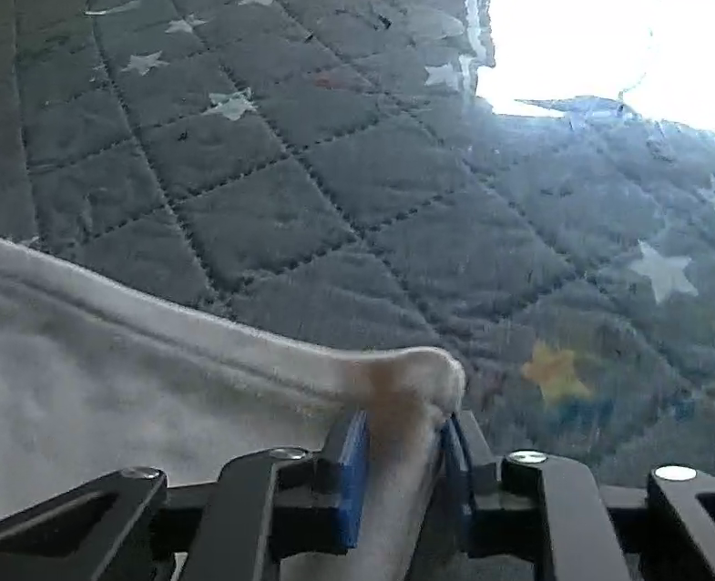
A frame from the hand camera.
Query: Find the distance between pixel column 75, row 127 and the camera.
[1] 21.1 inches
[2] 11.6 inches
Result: 2
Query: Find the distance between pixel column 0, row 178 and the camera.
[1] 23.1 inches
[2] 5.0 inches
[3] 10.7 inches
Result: 3
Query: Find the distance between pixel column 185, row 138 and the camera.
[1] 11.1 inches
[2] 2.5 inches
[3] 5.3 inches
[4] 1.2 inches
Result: 1
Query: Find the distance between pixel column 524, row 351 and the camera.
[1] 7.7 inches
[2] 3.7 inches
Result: 1
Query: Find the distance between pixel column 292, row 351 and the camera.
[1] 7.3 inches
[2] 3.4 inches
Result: 1
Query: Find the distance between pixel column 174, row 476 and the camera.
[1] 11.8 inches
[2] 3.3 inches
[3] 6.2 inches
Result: 3
